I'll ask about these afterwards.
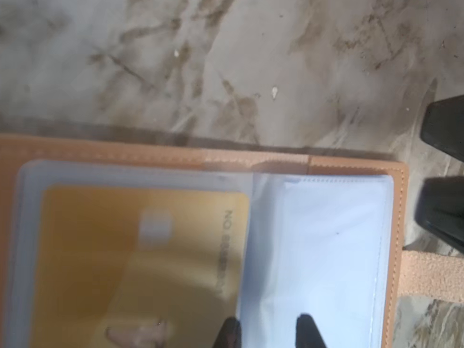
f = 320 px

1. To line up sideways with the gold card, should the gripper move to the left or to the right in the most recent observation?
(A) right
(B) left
(B) left
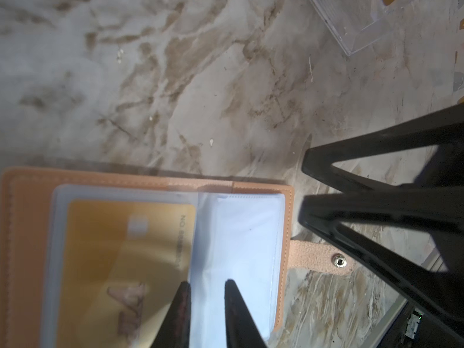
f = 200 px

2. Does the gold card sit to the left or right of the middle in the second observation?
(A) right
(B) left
(B) left
